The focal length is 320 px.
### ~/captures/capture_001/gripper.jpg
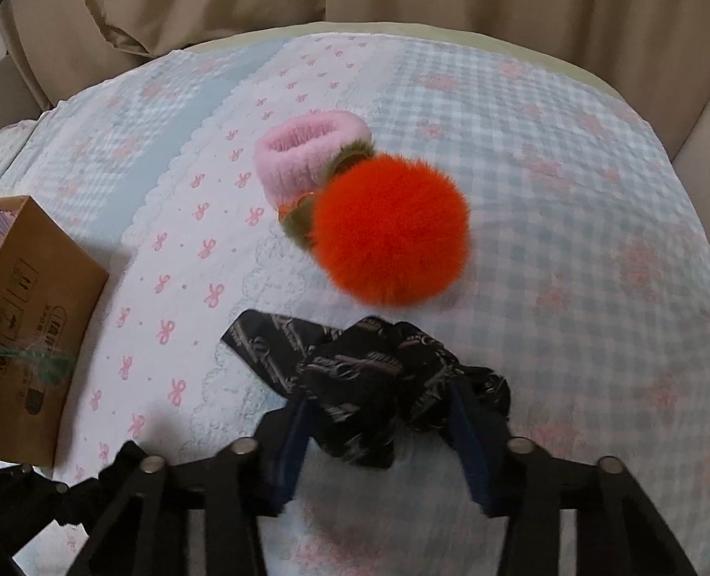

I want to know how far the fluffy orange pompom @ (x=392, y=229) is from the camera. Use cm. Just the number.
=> 12.6
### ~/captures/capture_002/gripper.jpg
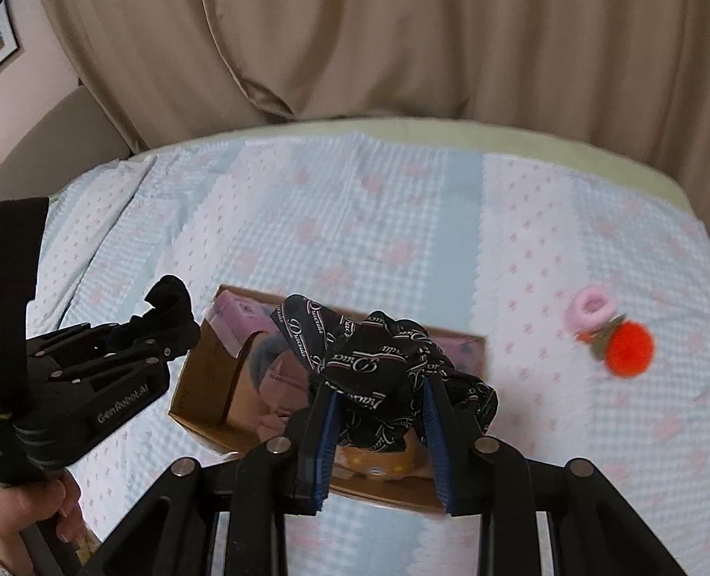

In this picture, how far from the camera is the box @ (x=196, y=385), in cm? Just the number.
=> 33.1
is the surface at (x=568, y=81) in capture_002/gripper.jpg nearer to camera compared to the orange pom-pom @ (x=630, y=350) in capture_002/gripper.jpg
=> No.
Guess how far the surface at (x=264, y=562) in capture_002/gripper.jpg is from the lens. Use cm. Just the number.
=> 4.3
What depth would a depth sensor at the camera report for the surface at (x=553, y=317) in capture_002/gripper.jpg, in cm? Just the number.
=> 36.2
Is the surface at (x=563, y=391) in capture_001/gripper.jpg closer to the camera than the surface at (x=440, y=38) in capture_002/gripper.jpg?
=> Yes.
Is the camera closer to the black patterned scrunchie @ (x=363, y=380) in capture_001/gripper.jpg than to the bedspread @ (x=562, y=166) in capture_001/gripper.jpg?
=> Yes.
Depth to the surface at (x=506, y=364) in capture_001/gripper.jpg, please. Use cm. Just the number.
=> 14.0
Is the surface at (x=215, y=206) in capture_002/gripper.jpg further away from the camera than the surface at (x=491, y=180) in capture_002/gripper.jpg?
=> Yes.
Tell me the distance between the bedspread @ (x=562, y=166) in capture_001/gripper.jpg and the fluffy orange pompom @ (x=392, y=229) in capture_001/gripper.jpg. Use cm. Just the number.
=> 18.5
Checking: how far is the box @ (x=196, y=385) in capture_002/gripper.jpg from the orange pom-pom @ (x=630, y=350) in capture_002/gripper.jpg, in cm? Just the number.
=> 51.7
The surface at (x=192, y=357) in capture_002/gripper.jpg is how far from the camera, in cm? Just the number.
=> 33.0
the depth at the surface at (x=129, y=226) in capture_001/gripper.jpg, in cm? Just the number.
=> 21.6
